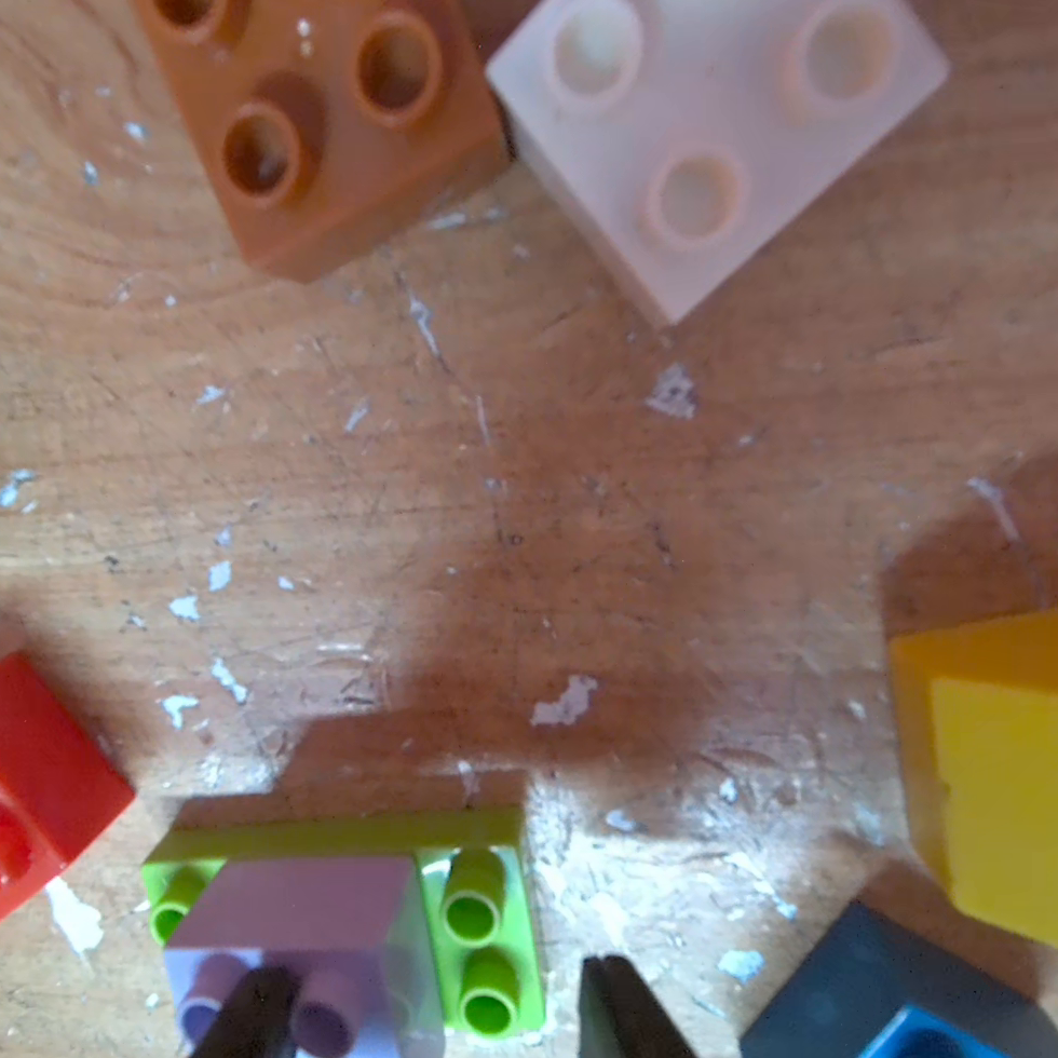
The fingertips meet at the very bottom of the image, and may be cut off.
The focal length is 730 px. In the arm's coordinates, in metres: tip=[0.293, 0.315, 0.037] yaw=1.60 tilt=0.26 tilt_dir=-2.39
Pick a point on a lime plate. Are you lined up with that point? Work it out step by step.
Lime plate: at (482, 930)
Spot straight below the gripper: (453, 942)
Error right in the picture ≈ 0.004 m
Error up in the picture ≈ 0.001 m
Picture right, in the arm's axes = (cos(yaw), sin(yaw)) = (cos(1.60), sin(1.60)) = (-0.029, 1.000)
Picture up, in the arm's axes = (-sin(yaw), cos(yaw)) = (-1.000, -0.029)
Move = error right · picture right + error up · picture up = 0.004 · (-0.029, 1.000) + 0.001 · (-1.000, -0.029) = (-0.001, 0.004) m
Target = tip + move = (0.293, 0.315) + (-0.001, 0.004) = (0.292, 0.319) m
Length of the move = √((-0.001)² + 0.004²) = 0.004 m
Lined up (within 0.02 m)? 0.004 < 0.02, so yes
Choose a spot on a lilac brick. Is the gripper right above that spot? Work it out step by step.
Lilac brick: at (309, 908)
Spot straight below the gripper: (453, 942)
Error right in the picture ≈ -0.019 m
Error up in the picture ≈ 0.009 m
Picture right, in the arm's axes = (cos(yaw), sin(yaw)) = (cos(1.60), sin(1.60)) = (-0.029, 1.000)
Picture up, in the arm's axes = (-sin(yaw), cos(yaw)) = (-1.000, -0.029)
Move = error right · picture right + error up · picture up = -0.019 · (-0.029, 1.000) + 0.009 · (-1.000, -0.029) = (-0.008, -0.019) m
Target = tip + move = (0.293, 0.315) + (-0.008, -0.019) = (0.285, 0.296) m
Length of the move = √((-0.008)² + (-0.019)²) = 0.021 m
Lined up (within 0.02 m)? 0.021 ≥ 0.02, so no
